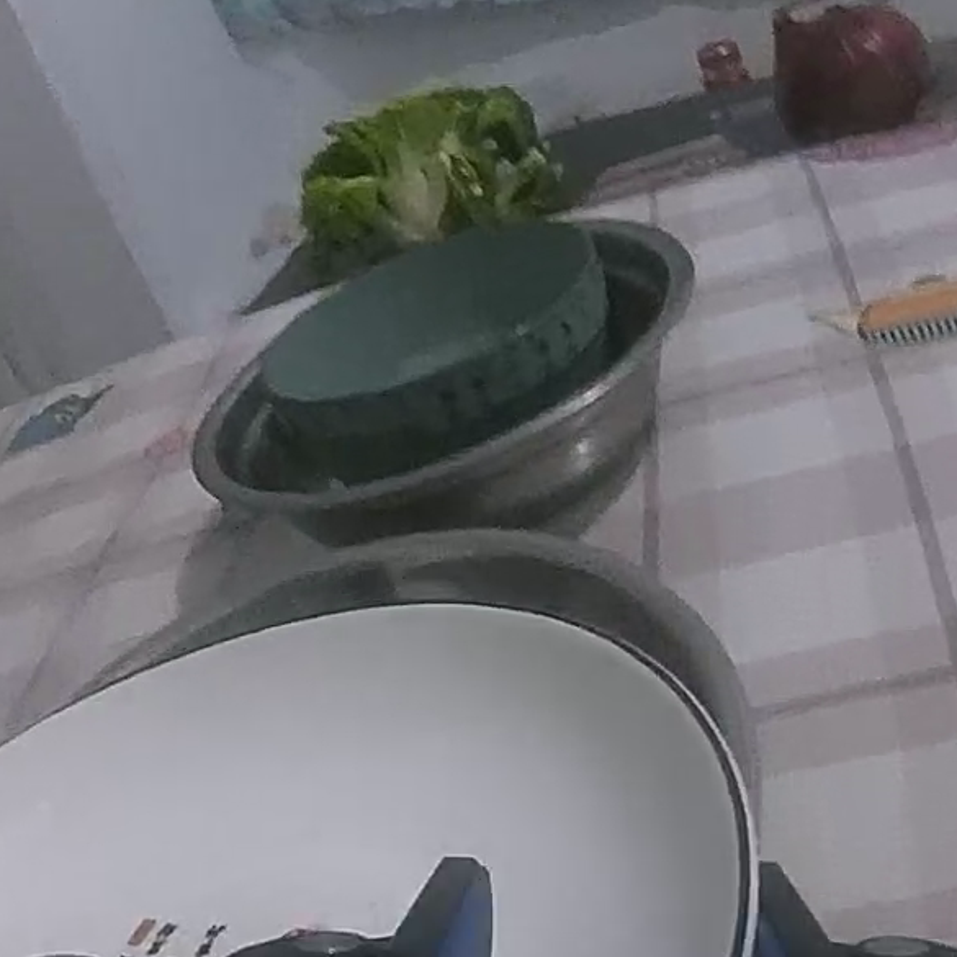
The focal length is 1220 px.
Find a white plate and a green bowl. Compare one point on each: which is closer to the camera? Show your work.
White plate: at (293, 774), depth ≈ 20.7 cm
Green bowl: at (383, 404), depth ≈ 33.8 cm
Compare the depths: 20.7 < 33.8
Answer: white plate
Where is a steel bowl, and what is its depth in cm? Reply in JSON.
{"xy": [575, 449], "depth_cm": 34.1}
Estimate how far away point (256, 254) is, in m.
2.050
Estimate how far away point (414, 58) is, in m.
2.053
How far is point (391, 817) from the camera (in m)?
0.198
